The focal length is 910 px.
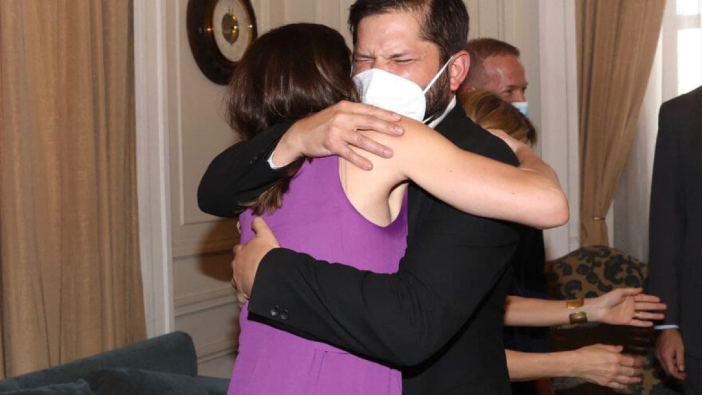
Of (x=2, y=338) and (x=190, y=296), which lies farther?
(x=190, y=296)

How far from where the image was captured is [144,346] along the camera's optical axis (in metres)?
2.84

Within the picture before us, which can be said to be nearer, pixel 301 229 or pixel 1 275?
pixel 301 229

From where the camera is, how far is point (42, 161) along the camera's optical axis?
338cm

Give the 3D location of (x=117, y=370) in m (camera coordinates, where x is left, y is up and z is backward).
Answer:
(0.64, -0.47, -2.48)

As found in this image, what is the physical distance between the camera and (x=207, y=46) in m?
4.61

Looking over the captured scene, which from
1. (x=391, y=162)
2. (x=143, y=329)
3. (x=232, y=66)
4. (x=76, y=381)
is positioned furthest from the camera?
(x=232, y=66)

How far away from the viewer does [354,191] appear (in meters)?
1.26

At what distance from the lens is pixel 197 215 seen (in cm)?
462

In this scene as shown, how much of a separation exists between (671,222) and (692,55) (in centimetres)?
192

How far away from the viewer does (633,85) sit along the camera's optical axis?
455 cm

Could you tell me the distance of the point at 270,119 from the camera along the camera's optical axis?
1.41 metres

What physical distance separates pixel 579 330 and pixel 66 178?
7.14 feet

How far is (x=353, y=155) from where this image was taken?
4.10 ft

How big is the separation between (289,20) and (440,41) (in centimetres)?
392

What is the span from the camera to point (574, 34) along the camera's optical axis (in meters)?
4.63

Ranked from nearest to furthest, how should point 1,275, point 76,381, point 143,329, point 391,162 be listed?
point 391,162, point 76,381, point 1,275, point 143,329

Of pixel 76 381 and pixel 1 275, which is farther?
pixel 1 275

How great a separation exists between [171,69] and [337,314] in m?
3.34

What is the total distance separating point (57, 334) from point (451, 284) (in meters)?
2.54

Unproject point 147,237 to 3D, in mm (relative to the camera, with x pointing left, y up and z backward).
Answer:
(901, -178, -4004)

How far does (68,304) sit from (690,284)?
7.46 feet

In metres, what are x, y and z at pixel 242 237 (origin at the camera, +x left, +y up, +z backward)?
(0.17, -0.06, -1.43)
